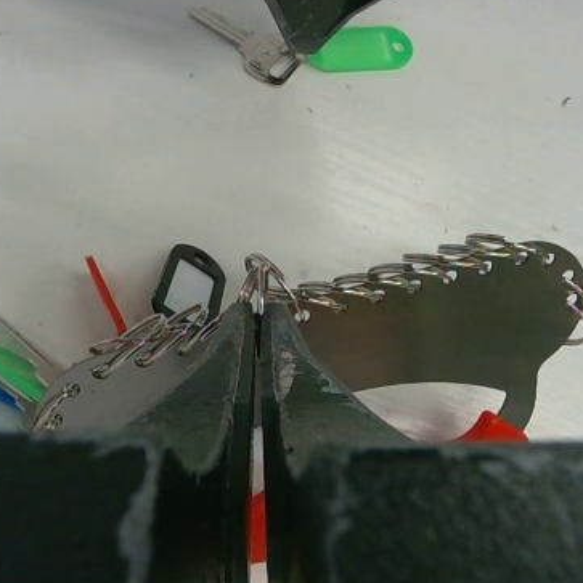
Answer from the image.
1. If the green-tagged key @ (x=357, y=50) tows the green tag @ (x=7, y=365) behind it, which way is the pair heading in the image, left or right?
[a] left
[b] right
b
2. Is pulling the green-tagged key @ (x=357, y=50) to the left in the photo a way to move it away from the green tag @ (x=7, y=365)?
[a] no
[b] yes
a
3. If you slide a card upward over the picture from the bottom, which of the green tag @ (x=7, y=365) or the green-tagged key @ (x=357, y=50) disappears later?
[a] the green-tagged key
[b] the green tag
a
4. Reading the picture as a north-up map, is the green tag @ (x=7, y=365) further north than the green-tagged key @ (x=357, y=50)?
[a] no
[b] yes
a
